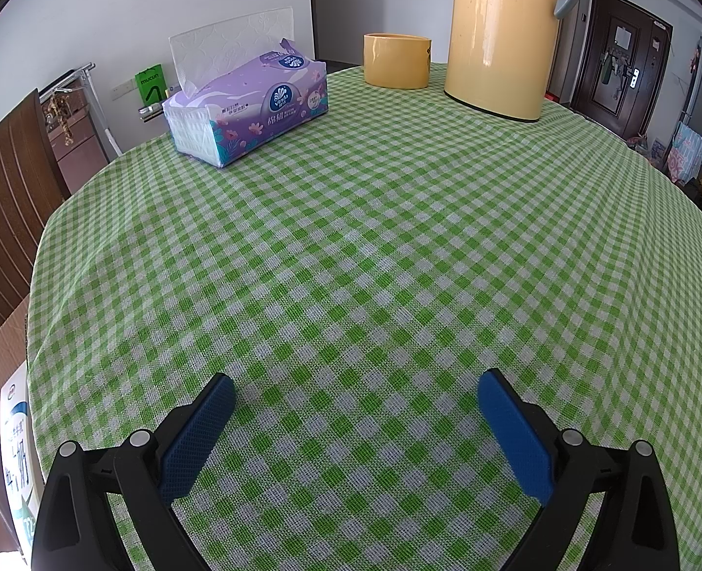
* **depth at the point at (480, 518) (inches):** 3.1
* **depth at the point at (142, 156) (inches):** 10.3
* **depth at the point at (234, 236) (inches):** 6.6
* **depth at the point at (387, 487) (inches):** 3.5
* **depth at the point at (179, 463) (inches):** 2.4
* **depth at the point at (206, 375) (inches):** 4.6
